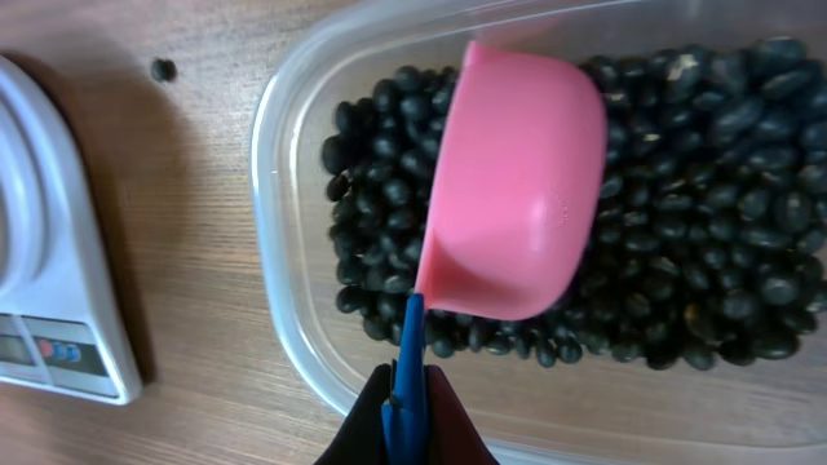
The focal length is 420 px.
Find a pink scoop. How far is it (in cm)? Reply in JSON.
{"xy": [518, 176], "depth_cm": 10.3}
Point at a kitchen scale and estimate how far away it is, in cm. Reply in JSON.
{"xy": [65, 344], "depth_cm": 25.8}
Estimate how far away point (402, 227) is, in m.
0.133
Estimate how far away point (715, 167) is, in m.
0.116
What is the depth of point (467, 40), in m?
0.157
